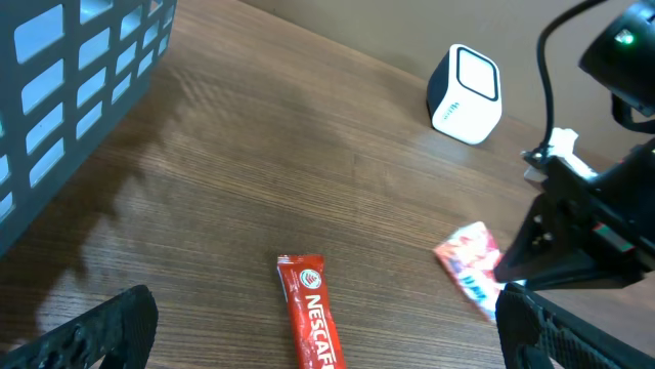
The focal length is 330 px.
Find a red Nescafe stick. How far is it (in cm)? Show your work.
Pixel: (299, 267)
Edges: (291, 316), (329, 308)
Size in the image = √((329 − 291)² + (316 − 308)²) = 39 px
Actual size ≈ 2.4 cm
Distance from the camera = focal length × actual size ÷ size in the image = 330 × 2.4 ÷ 39 = 20.3 cm
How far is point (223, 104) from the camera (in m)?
0.323
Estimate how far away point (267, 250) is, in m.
0.234
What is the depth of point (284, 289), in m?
0.220
